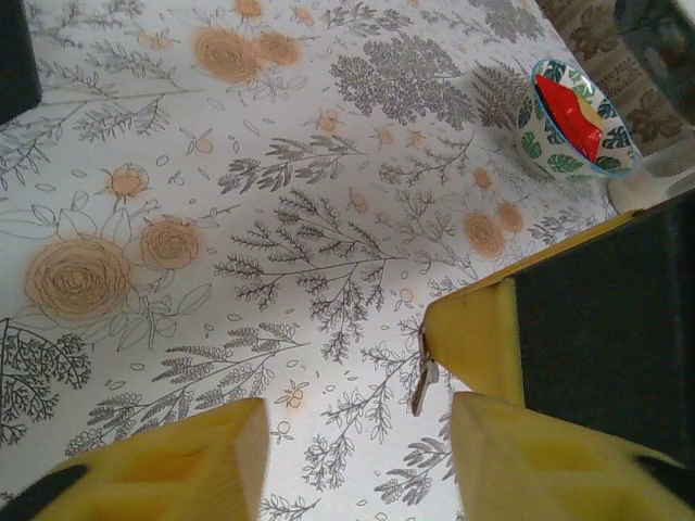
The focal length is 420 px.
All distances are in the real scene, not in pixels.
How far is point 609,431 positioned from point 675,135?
606mm

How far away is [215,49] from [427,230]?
0.185 m

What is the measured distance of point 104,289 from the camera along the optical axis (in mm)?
188

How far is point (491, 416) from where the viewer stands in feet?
0.256

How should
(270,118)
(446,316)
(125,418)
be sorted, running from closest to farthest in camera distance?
(446,316), (125,418), (270,118)

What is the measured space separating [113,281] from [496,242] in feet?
0.851

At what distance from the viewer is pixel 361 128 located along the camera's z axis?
0.307 metres

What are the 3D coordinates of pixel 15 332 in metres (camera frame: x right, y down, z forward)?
(-0.134, 0.029, 0.167)

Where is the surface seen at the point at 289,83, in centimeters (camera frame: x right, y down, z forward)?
(-4.3, -12.4, 29.3)

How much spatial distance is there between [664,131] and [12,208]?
67.7cm

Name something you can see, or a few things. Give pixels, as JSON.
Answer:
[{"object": "key", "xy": [424, 379]}]

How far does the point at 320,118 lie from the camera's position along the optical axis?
0.292 m

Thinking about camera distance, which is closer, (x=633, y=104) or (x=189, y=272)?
(x=189, y=272)

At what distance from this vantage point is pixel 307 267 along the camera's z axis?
24.0cm

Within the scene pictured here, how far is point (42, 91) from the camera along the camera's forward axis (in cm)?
21.1

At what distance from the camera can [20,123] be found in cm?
20.0

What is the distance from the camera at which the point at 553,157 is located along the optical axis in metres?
0.347

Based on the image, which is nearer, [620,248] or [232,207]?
[620,248]
